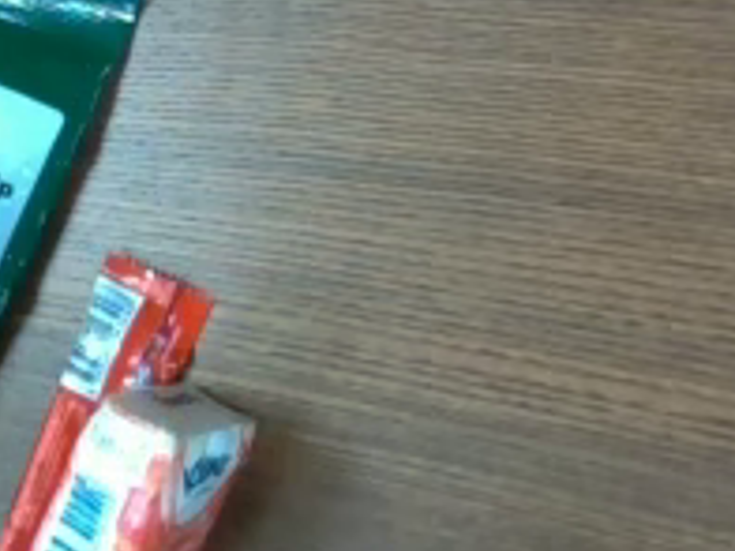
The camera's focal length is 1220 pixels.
Q1. Report the depth value at pixel (268, 76). Give it in millimeters.
A1. The depth at pixel (268, 76) is 330 mm.

Q2. Report the depth value at pixel (215, 286). Give it in millimeters.
A2. The depth at pixel (215, 286) is 333 mm.

Q3. Report the depth value at pixel (151, 541). Give it in millimeters.
A3. The depth at pixel (151, 541) is 286 mm.

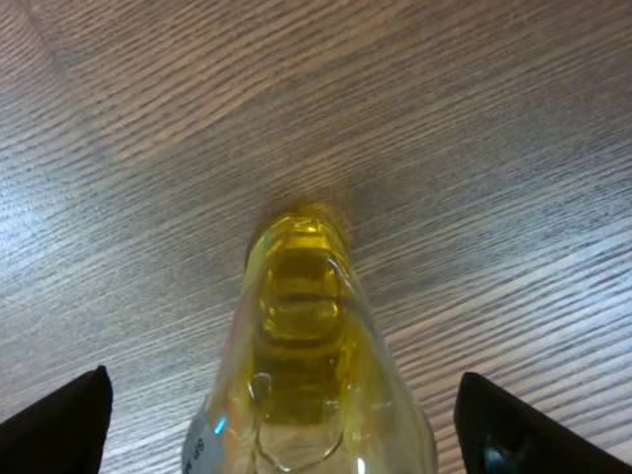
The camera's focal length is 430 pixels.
Q4. Report the depth value at pixel (203, 353). Give it in millimeters.
A4. The depth at pixel (203, 353) is 200 mm.

Q5. Report the depth value at pixel (450, 323). Give it in millimeters.
A5. The depth at pixel (450, 323) is 201 mm.

Q6. Report the depth value at pixel (515, 198). Give it in millimeters.
A6. The depth at pixel (515, 198) is 187 mm.

